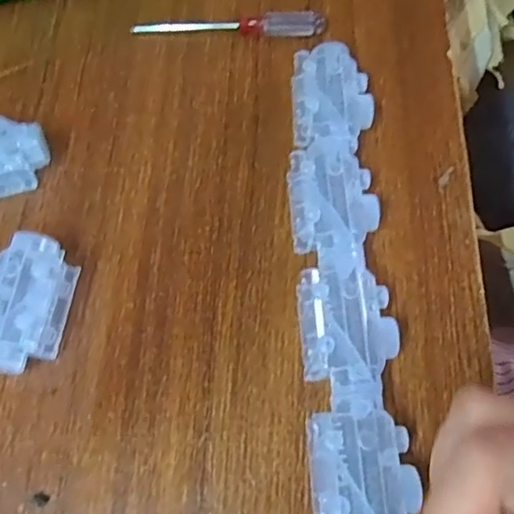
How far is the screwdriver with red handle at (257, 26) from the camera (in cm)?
38.9
